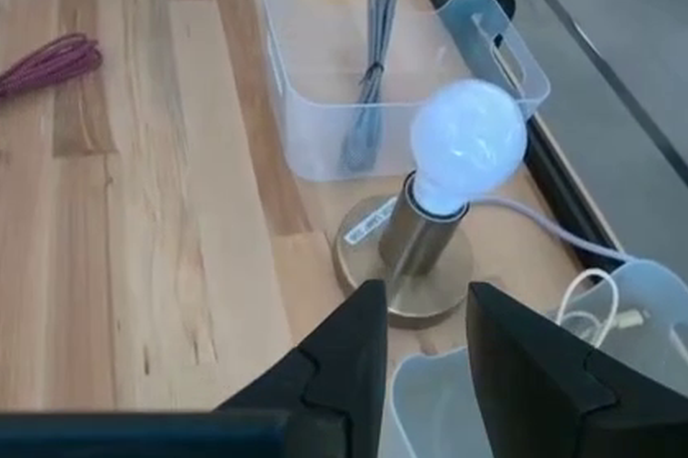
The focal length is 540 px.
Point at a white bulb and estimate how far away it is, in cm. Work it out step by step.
Pixel: (468, 125)
Endpoints: (418, 170), (518, 107)
Size in the image = √((518 - 418)² + (170 - 107)²) = 118 px
Actual size ≈ 5.6 cm
Distance = focal length × actual size / size in the image = 540 × 5.6 / 118 = 25.6 cm
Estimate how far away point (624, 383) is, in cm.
6.6
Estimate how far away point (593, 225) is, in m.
0.406
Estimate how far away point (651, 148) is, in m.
1.880
